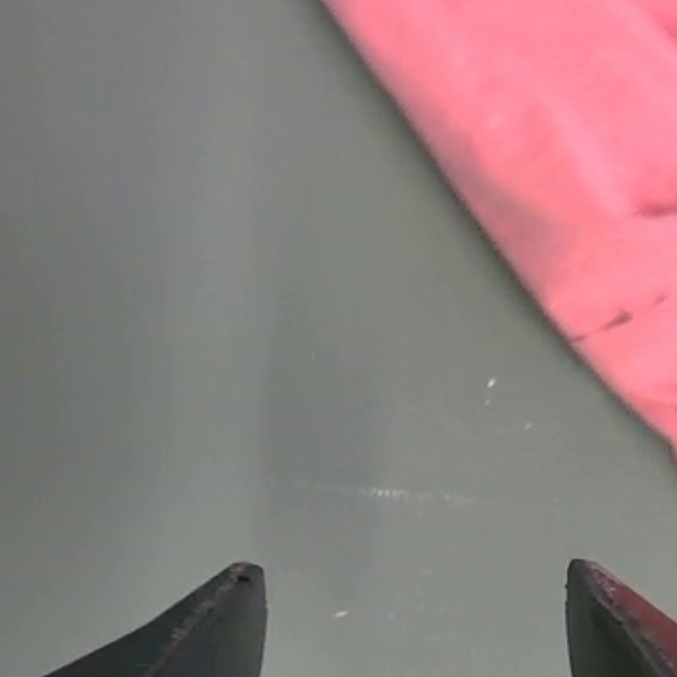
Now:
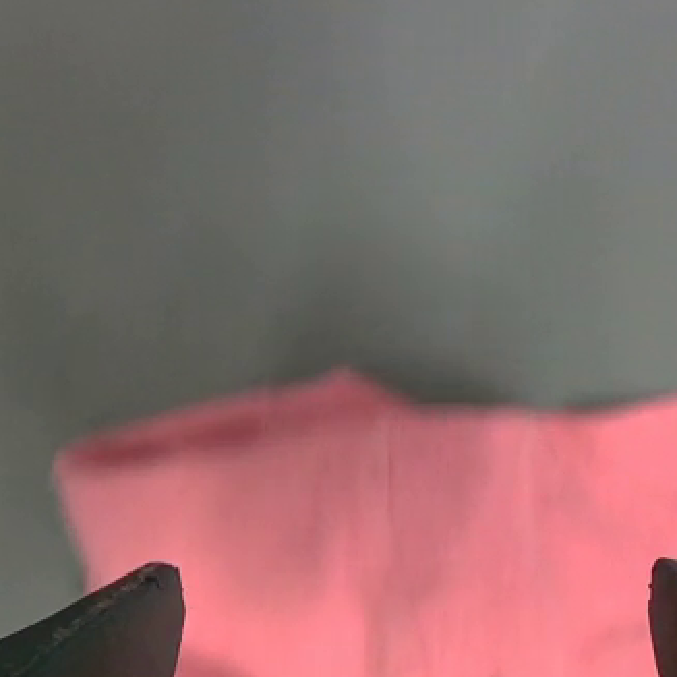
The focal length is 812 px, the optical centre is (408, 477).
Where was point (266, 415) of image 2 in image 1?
out of view
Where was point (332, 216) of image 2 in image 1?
out of view
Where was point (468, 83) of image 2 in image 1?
out of view
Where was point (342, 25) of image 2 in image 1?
out of view
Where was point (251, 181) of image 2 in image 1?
out of view
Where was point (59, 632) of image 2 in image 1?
on the gripper
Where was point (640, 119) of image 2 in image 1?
out of view
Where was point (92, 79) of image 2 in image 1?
out of view
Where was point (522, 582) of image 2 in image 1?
out of view
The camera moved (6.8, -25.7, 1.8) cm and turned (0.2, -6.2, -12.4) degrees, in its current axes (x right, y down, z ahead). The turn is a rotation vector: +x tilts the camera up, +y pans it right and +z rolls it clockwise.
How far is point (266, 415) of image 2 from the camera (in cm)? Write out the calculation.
In image 1: out of view, so can't triangulate
Depth by eye ≈ 19.9 cm
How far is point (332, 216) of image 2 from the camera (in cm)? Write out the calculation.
In image 1: out of view, so can't triangulate
Depth by eye ≈ 19.5 cm
